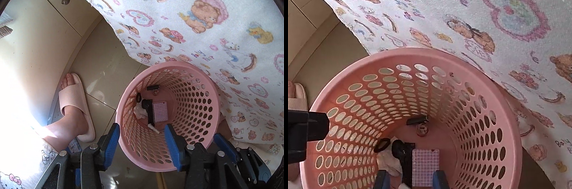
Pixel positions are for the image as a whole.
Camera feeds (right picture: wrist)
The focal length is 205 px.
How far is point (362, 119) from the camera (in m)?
0.314
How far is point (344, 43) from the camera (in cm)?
46.7
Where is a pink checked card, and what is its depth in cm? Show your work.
Pixel: (425, 167)
Endpoints: (425, 186), (426, 149)
Size in the image = √((426 - 425)² + (186 - 149)²) = 37 px
True size ≈ 7.2 cm
Depth = focal length × true size / size in the image = 205 × 7.2 / 37 = 39.9 cm
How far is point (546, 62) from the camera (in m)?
0.086
